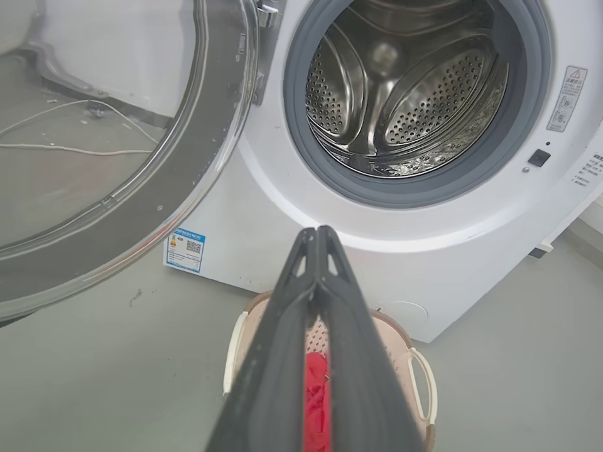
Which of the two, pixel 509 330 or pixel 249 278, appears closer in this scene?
pixel 249 278

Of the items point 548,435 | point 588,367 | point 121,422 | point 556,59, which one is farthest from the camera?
point 588,367

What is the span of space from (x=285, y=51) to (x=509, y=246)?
0.466 metres

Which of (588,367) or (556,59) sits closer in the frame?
(556,59)

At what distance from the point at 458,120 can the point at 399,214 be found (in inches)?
14.55

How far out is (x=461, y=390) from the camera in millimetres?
664

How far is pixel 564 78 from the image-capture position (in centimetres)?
35.1

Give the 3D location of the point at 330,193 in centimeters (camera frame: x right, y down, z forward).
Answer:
(4.8, -5.4, 50.7)

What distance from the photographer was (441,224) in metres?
0.510

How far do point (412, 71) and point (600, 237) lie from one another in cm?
159.1

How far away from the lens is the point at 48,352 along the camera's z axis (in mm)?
509

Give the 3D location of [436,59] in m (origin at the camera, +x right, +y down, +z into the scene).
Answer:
(0.312, -0.387, 0.681)

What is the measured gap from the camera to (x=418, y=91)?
0.731 metres

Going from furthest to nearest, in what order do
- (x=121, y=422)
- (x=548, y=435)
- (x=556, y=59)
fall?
(x=548, y=435) > (x=121, y=422) > (x=556, y=59)

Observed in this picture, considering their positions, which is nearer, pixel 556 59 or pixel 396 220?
pixel 556 59

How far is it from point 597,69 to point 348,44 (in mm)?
499

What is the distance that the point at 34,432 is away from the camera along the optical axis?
43.0 cm

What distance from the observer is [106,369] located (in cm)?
51.4

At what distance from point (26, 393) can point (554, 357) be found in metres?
1.177

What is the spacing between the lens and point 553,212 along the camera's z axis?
0.443 metres

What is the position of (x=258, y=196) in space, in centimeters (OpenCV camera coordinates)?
(-7.0, -4.9, 51.0)

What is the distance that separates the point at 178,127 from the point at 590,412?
109.1 centimetres

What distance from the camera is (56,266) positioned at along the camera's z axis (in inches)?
10.74
